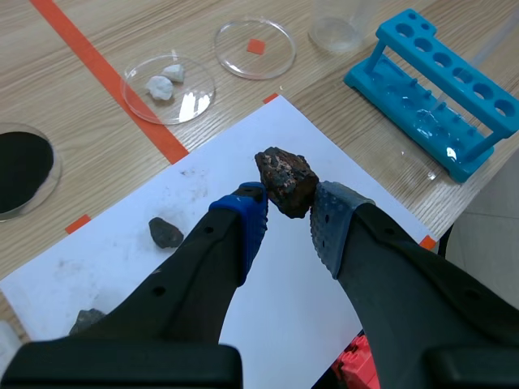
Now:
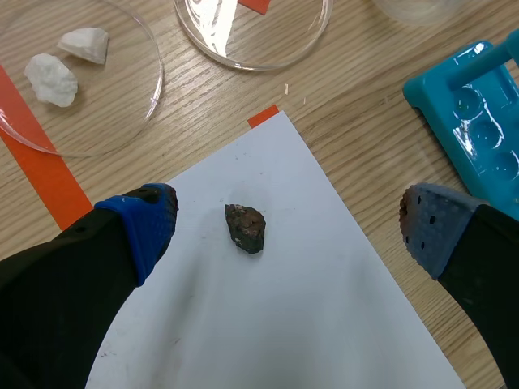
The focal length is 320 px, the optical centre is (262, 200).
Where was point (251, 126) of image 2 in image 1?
[265, 103]
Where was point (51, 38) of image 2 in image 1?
[154, 74]
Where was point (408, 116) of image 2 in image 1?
[349, 92]
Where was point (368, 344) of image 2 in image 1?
hidden
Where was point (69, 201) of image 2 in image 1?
[170, 145]
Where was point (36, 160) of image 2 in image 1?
[151, 128]
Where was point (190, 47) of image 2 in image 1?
[226, 72]
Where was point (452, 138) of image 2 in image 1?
[376, 97]
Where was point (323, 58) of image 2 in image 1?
[296, 70]
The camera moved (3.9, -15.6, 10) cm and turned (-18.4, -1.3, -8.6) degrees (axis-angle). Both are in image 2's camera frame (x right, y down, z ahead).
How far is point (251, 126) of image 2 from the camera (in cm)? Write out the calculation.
Same point in image 1: (265, 103)
Lens distortion: small
With the camera's turn undone = (265, 103) rotated by (18.4, 1.3, 8.6) degrees = (299, -23)
Shift in y = -23 - 126 = -149 px
Pixels from centre = -23 - 200 = -223 px
Depth = (focal length · move down - pixels from centre · move ahead) / shift = (320 · (-15.6) - (-223) · 10) / (-149) = (-4992 - (-2230)) / (-149) = -2762 / (-149) = 18.5 cm
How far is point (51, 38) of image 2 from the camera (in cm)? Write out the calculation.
Same point in image 1: (154, 74)
Lens distortion: small
With the camera's turn undone = (154, 74) rotated by (18.4, 1.3, 8.6) degrees = (172, -85)
Shift in y = -85 - 38 = -123 px
Pixels from centre = -85 - 200 = -285 px
Depth = (focal length · move down - pixels from centre · move ahead) / shift = (320 · (-15.6) - (-285) · 10) / (-123) = (-4992 - (-2850)) / (-123) = -2142 / (-123) = 17.4 cm
